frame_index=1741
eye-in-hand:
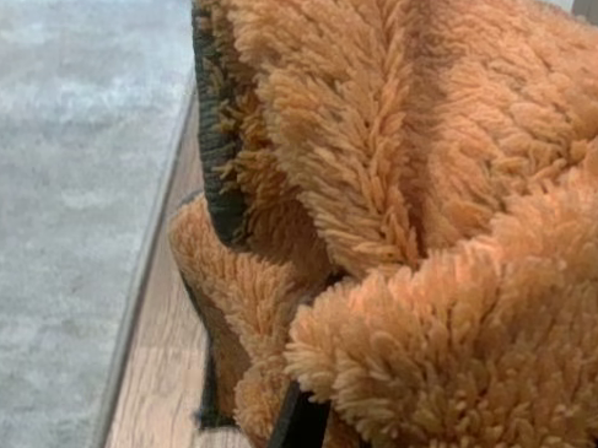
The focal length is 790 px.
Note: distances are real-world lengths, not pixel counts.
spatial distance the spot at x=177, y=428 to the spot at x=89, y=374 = 5 inches.
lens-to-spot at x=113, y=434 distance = 35 inches.
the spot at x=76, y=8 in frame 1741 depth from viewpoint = 53 inches.
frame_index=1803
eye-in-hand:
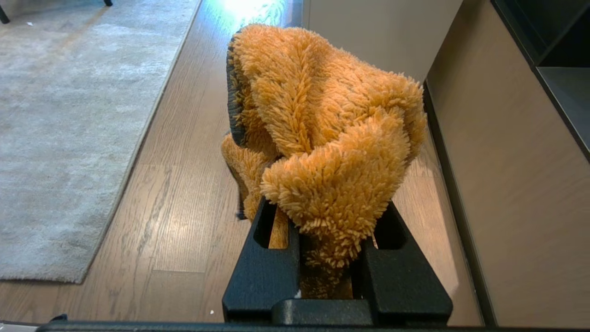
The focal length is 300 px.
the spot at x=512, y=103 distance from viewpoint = 23 inches.
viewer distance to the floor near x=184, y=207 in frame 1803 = 31 inches.
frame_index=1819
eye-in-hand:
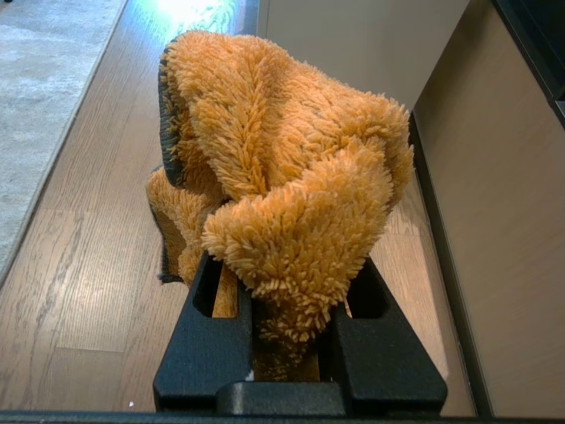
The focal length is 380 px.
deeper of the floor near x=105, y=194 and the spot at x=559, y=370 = The floor near x=105, y=194.
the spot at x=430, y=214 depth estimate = 36 inches.
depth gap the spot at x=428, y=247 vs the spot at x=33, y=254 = 6 inches.
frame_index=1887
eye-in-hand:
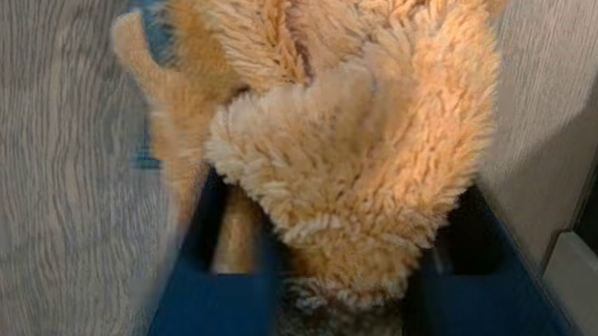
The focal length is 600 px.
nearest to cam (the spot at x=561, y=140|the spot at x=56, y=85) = The spot at x=56, y=85.
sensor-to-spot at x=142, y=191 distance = 18 inches.
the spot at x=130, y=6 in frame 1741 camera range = 53 inches.
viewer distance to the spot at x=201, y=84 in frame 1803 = 42 inches.
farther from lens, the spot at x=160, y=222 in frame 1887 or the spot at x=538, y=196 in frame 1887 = The spot at x=538, y=196 in frame 1887.
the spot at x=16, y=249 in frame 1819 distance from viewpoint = 29 inches.
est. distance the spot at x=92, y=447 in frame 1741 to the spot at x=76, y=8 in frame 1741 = 30 inches.
